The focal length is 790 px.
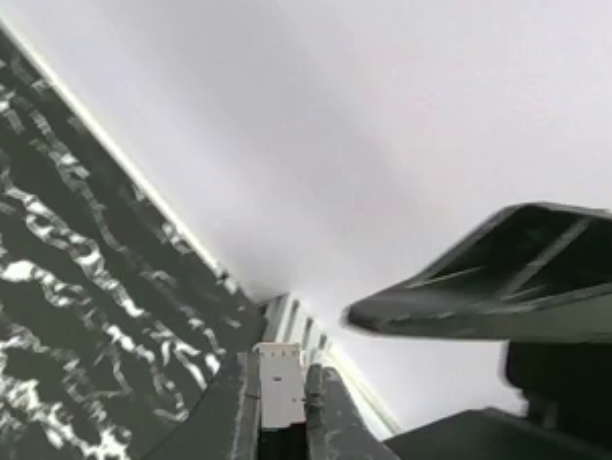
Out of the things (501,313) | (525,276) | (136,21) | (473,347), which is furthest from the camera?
(473,347)

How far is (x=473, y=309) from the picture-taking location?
0.619 feet

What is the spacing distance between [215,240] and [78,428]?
313 mm

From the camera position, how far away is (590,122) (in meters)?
0.71

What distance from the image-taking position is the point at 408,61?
0.71 m

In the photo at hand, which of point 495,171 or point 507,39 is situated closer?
point 507,39

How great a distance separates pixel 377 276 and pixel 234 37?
30.5 centimetres

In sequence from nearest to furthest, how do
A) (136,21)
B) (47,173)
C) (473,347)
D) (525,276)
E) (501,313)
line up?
(501,313) → (525,276) → (47,173) → (136,21) → (473,347)

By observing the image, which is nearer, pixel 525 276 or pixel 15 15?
pixel 525 276

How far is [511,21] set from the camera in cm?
66.9

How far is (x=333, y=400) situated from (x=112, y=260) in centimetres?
59.0

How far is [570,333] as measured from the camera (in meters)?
0.19

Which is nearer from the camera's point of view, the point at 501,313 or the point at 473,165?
the point at 501,313

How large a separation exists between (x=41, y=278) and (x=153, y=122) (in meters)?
0.23

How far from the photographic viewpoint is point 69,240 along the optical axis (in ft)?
2.13

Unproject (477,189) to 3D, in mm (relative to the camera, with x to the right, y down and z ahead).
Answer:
(167, -39, 777)

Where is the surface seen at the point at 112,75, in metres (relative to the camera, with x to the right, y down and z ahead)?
(-0.185, -0.146, 0.760)

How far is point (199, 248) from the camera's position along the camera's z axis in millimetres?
799

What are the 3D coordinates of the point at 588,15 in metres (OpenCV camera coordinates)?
(0.231, -0.175, 0.655)

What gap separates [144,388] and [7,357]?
0.14 m

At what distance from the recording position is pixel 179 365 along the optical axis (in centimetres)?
70.8

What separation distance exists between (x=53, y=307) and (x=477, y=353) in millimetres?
523

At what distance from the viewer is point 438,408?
993 mm
